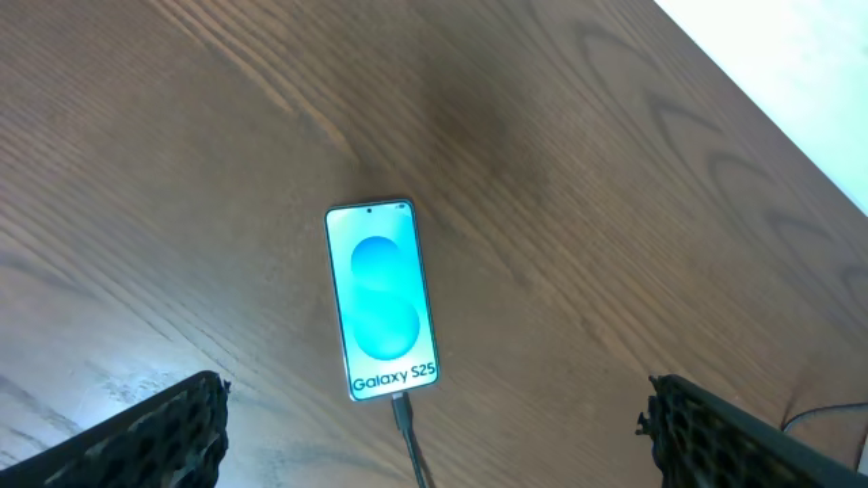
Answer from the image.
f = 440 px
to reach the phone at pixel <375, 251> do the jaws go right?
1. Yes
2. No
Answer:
2
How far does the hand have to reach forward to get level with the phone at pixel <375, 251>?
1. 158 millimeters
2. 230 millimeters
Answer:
2
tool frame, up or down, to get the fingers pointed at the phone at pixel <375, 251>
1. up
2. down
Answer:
2
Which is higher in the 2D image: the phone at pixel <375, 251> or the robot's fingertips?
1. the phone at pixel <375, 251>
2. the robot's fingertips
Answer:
1
